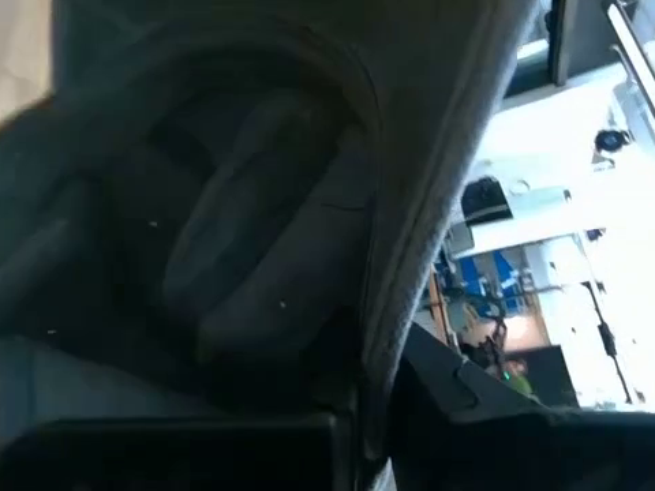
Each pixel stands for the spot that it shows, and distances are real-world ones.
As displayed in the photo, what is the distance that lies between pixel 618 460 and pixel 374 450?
0.172 ft

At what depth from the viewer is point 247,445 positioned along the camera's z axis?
0.113 feet

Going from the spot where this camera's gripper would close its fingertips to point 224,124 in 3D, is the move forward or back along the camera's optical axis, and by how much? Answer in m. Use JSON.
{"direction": "forward", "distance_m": 0.022}

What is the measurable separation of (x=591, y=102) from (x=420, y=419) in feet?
18.505

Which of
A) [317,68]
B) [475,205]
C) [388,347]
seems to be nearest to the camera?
[388,347]

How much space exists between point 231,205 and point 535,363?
4702mm

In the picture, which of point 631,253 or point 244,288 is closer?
point 244,288

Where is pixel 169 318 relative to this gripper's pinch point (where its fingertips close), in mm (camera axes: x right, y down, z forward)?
(-59, 3, 24)

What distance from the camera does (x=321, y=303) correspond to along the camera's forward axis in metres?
0.112

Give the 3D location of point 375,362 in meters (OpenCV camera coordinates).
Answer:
(0.009, 0.021, 0.081)

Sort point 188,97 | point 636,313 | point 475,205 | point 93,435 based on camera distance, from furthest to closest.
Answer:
point 636,313
point 475,205
point 188,97
point 93,435

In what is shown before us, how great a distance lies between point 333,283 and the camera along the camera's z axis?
0.111 metres

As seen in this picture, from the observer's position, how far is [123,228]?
0.139 metres

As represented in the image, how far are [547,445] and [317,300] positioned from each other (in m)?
0.079

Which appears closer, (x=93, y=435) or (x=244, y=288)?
(x=93, y=435)

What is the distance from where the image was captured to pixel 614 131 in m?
4.652

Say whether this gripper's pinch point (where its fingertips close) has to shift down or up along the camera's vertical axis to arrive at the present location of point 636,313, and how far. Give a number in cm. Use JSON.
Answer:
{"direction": "down", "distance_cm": 68.9}

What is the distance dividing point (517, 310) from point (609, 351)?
120.2 centimetres

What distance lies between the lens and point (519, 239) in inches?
203.36

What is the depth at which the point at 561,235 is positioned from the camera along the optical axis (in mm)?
5019

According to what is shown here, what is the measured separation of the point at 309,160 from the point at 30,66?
0.390 metres

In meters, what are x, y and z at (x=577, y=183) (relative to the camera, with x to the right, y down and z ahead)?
(2.796, -0.694, 4.897)

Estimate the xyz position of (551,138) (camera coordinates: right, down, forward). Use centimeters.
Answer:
(249.5, -119.2, 487.9)

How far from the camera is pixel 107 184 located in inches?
5.48

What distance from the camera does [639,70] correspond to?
2.654m

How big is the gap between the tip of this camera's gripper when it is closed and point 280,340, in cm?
2.6
